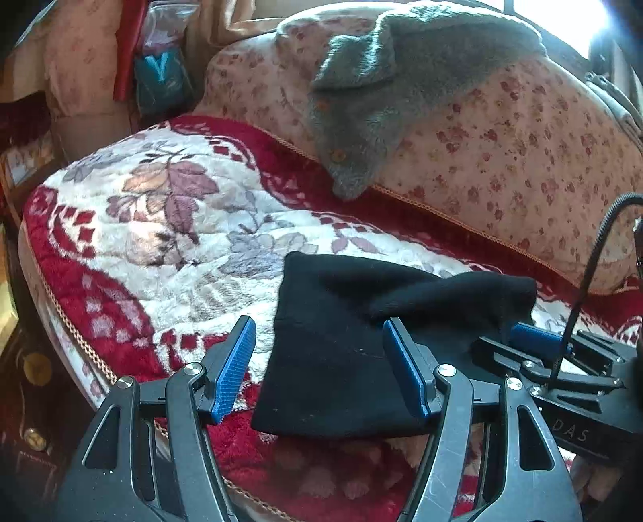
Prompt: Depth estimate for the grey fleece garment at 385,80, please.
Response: 0.378 metres

